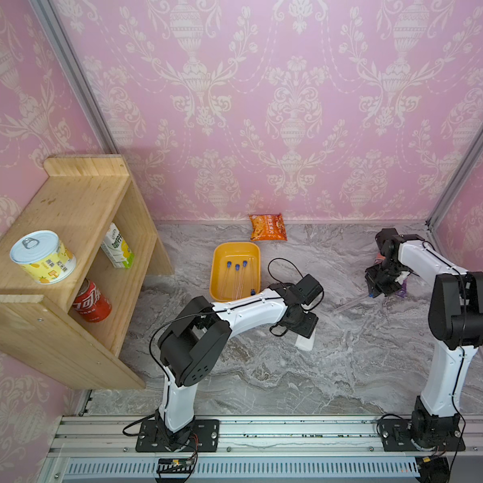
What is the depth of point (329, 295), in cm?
101.3
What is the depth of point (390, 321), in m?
0.95
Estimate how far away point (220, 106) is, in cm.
89.7
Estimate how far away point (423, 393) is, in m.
0.67
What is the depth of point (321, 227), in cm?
121.9
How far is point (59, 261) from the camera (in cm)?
52.8
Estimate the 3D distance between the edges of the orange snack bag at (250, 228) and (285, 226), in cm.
13.9
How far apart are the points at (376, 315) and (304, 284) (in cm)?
36.4
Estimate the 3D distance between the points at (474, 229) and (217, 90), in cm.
94.8
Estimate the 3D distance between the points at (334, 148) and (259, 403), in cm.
81.5
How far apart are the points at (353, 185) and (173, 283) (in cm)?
74.8
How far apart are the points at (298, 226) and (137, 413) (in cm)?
82.8
